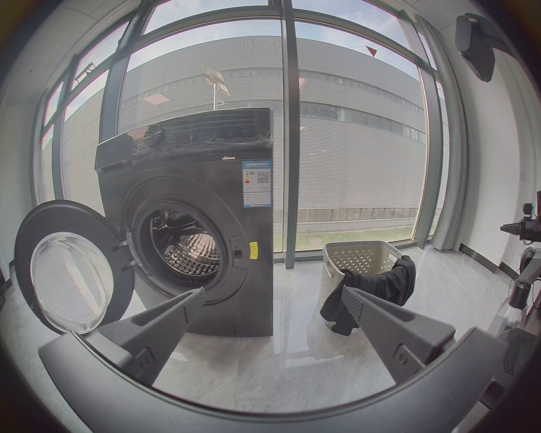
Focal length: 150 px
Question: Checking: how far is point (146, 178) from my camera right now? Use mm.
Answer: 309 mm or so.

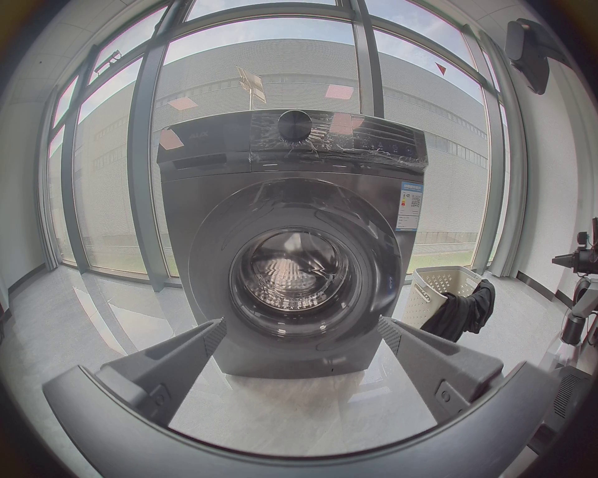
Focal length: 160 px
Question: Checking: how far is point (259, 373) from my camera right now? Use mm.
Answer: 480 mm or so.

